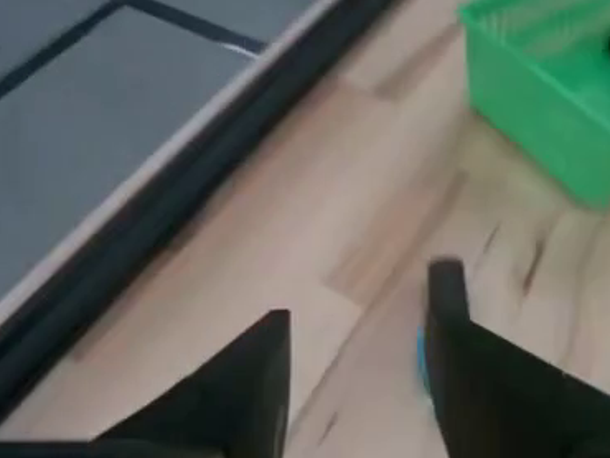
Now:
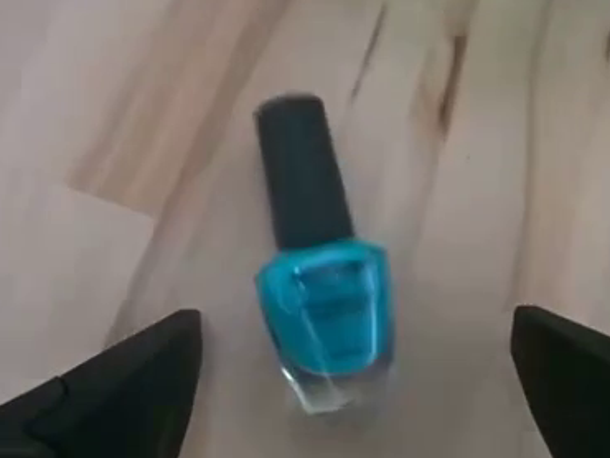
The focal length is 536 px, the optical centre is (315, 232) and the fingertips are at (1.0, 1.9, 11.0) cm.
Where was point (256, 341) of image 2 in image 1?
[410, 379]
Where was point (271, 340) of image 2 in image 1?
[420, 381]
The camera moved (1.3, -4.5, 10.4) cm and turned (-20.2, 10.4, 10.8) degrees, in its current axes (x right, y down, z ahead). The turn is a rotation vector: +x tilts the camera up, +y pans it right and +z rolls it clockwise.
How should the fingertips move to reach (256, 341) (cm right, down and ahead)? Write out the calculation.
Match in image 1: (410, 379)
Lens distortion: small
Without the rotation = (410, 379) rotated by (20.2, -10.4, -10.8) degrees = (317, 176)
Shift in y = 176 - 341 = -165 px
Pixels from centre = 176 - 232 = -56 px
Depth = (focal length × move down - pixels from centre × move ahead) / shift = (536 × (-4.5) - (-56) × 10.4) / (-165) = (-2412 - (-582.4)) / (-165) = -1829.6 / (-165) = 11.1 cm
Right of the camera = (x - centre x) × depth / focal length = (256 - 315) × 11.1 / 536 = -1.2 cm
Down from the camera = (y - centre y) × depth / focal length = (341 - 232) × 11.1 / 536 = 2.3 cm
From the fingertips = (right, down, depth) - fingertips = (-1.2, 2.3, 11.1) - (1.0, 1.9, 11.0) = (-2.2, 0.4, 0.1) cm
Between the fingers? maybe
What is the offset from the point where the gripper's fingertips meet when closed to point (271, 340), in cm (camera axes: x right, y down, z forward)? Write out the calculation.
Match in image 1: (420, 381)
Lens distortion: small
Without the rotation = (420, 381) rotated by (20.2, -10.4, -10.8) degrees = (327, 176)
Shift in y = 176 - 340 = -164 px
Pixels from centre = 176 - 232 = -56 px
Depth = (focal length × move down - pixels from centre × move ahead) / shift = (536 × (-4.5) - (-56) × 10.4) / (-164) = (-2412 - (-582.4)) / (-164) = -1829.6 / (-164) = 11.2 cm
Right of the camera = (x - centre x) × depth / focal length = (271 - 315) × 11.2 / 536 = -0.9 cm
Down from the camera = (y - centre y) × depth / focal length = (340 - 232) × 11.2 / 536 = 2.3 cm
From the fingertips = (right, down, depth) - fingertips = (-0.9, 2.3, 11.2) - (1.0, 1.9, 11.0) = (-1.9, 0.4, 0.2) cm
Between the fingers? yes
